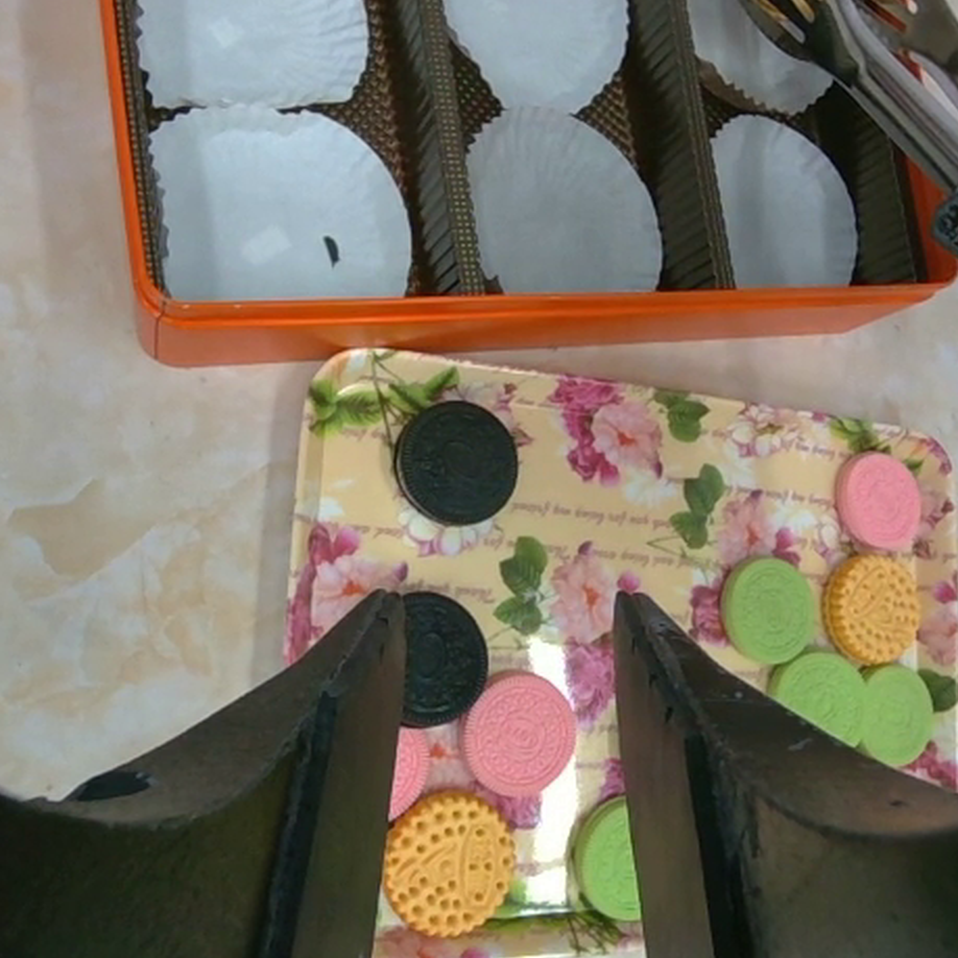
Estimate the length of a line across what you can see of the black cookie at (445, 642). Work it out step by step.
Actual size ≈ 4.4 cm
Edges: (445, 595), (445, 723)
Size in the image = 723 − 595 = 128 px
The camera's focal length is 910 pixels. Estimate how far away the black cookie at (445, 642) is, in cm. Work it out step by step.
Depth = focal length × actual size / size in the image = 910 × 4.4 / 128 = 31.3 cm
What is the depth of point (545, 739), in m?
0.33
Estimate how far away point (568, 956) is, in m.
0.32
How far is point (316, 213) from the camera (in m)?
0.33
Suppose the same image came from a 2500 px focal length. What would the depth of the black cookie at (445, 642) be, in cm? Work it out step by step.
Depth = focal length × actual size / size in the image = 2500 × 4.4 / 128 = 85.9 cm
